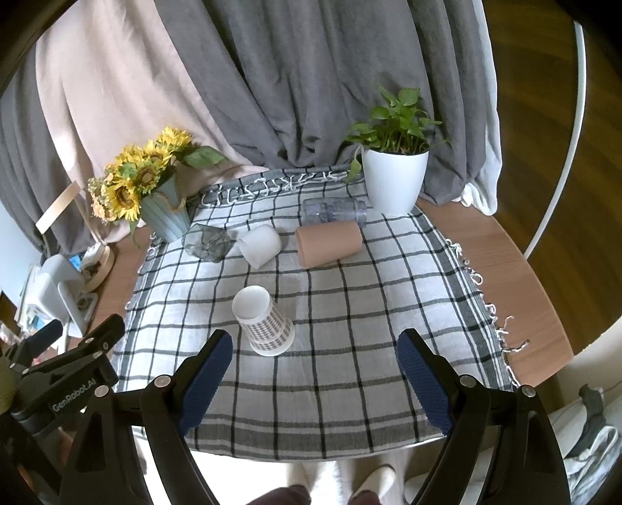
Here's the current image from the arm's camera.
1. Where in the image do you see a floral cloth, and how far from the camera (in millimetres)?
I can't find the floral cloth in this picture.
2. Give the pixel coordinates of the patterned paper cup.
(x=266, y=324)
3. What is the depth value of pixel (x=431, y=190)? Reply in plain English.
Pixel (x=431, y=190) sits about 508 mm away.
